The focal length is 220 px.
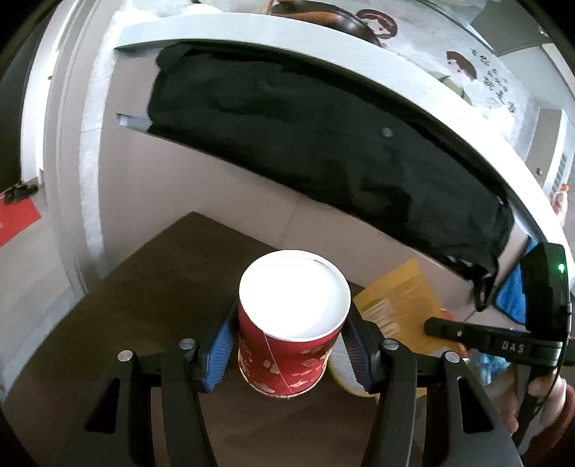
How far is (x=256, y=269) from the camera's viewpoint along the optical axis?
100 mm

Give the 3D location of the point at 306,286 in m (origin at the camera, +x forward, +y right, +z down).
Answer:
(0.096, 0.008, 0.020)

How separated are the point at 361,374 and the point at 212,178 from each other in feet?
1.114

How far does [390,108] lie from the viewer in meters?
0.227

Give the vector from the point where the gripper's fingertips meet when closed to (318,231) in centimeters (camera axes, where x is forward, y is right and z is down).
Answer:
(20.6, 4.6, -5.2)

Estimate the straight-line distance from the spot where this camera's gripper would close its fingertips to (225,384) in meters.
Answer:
0.106

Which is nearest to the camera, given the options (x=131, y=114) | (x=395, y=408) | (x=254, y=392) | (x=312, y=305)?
(x=395, y=408)

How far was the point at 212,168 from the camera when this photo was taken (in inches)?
12.80

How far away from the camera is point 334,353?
0.209 meters

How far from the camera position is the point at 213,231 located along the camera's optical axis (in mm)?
326

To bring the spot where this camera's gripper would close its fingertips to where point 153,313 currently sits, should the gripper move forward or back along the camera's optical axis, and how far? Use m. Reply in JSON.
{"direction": "forward", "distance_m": 0.050}

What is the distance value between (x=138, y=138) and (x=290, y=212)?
0.336 m

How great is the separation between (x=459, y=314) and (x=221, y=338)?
48.3 cm

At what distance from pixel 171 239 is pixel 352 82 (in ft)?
1.054

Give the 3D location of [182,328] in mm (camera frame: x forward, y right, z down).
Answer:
(183, -101, 83)

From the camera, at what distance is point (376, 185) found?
264mm

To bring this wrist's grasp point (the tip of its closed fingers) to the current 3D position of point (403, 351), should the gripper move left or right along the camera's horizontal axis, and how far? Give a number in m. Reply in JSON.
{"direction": "right", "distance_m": 0.044}

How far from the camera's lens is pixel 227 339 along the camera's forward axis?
0.090 meters

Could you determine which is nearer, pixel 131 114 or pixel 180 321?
pixel 180 321

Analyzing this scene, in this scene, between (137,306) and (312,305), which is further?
(137,306)

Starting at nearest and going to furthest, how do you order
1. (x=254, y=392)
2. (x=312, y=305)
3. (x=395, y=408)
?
1. (x=395, y=408)
2. (x=312, y=305)
3. (x=254, y=392)

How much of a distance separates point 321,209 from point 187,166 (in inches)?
9.18

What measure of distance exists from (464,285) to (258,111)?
458mm

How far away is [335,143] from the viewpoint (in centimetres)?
25.4

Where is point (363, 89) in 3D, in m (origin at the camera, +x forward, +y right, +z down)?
(0.225, 0.098, -0.198)

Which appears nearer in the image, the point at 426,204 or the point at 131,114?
the point at 426,204

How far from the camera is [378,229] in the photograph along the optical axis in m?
0.313
